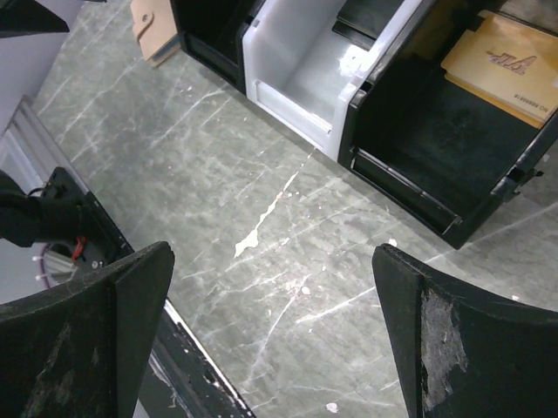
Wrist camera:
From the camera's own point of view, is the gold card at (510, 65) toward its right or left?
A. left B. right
B

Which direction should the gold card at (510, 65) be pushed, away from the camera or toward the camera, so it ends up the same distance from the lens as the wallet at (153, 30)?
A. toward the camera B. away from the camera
B

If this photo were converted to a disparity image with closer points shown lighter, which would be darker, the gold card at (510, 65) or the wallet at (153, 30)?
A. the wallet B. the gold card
A

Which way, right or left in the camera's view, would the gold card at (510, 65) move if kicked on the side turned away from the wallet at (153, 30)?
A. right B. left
B

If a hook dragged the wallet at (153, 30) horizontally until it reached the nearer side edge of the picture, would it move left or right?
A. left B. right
A

